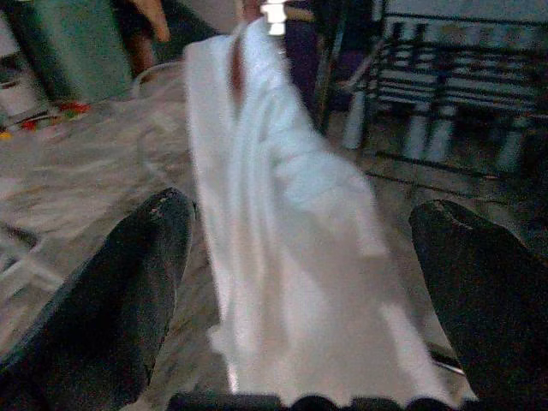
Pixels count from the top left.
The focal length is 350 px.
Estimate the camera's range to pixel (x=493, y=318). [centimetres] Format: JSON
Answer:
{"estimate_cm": 6.8}
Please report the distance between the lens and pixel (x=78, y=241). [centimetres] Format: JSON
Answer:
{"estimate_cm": 99.2}
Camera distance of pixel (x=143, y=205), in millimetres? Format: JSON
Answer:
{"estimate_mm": 88}
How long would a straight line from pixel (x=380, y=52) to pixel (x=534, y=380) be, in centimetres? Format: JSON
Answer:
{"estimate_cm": 88.3}
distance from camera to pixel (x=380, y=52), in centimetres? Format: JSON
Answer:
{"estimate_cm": 82.6}
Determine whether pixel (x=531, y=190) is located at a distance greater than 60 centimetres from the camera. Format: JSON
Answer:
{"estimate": true}
